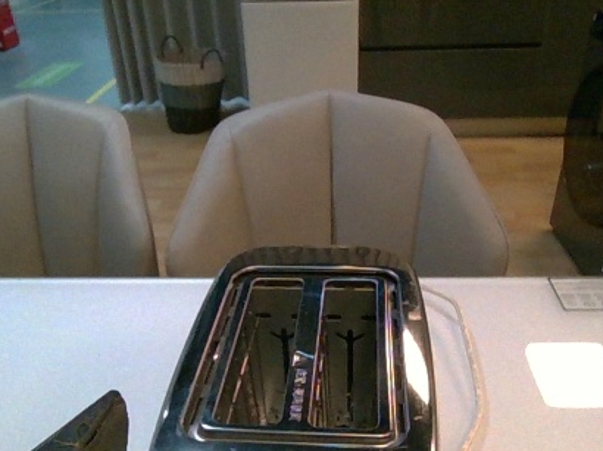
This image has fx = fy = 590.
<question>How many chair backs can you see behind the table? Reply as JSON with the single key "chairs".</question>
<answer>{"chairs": 2}</answer>
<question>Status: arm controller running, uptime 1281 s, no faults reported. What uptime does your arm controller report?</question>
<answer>1281 s</answer>
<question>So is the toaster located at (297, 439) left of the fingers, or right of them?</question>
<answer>Going by the photo, left.</answer>
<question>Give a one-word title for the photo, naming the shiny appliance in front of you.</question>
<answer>Toaster</answer>
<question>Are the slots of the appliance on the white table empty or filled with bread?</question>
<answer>Empty, no bread</answer>
